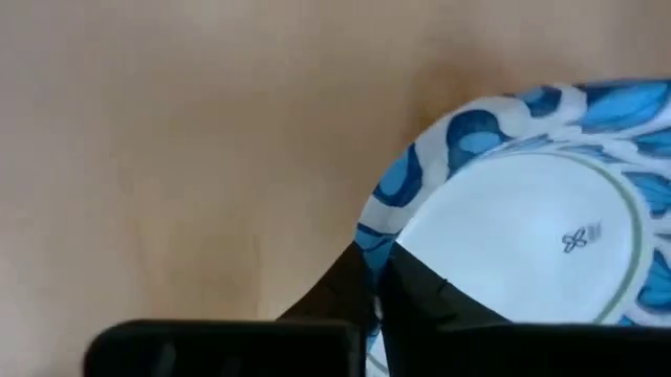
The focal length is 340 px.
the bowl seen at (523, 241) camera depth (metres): 0.134
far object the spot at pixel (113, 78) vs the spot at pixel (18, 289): spot at pixel (18, 289)
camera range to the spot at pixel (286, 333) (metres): 0.035
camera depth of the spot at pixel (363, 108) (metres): 0.113
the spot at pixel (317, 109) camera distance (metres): 0.112
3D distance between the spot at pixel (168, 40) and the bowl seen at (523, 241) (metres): 0.143
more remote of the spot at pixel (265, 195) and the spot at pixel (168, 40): spot at pixel (265, 195)
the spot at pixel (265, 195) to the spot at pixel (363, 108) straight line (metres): 0.048
